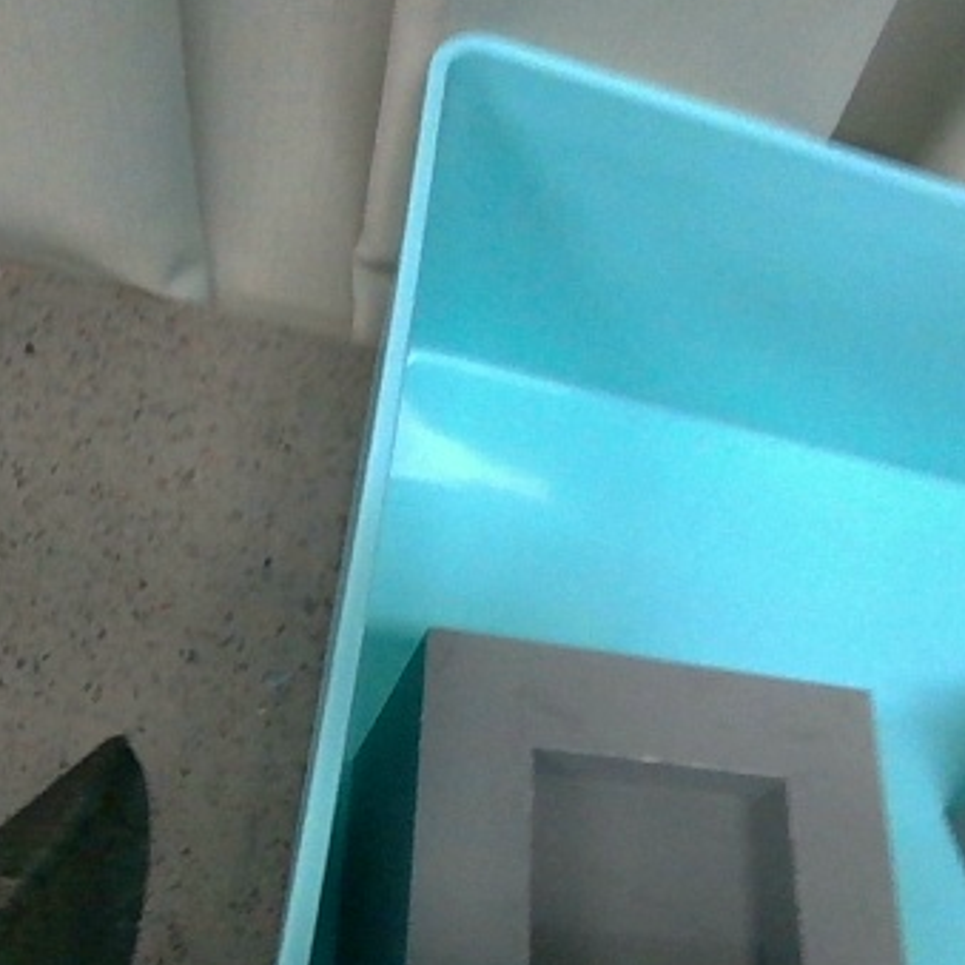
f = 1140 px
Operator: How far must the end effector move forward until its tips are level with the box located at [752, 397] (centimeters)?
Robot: 24.1 centimetres.
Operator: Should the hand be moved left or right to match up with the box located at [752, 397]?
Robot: Right.
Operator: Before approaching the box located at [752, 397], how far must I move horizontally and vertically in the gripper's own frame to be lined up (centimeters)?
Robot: Right by 6.9 centimetres and down by 6.0 centimetres.
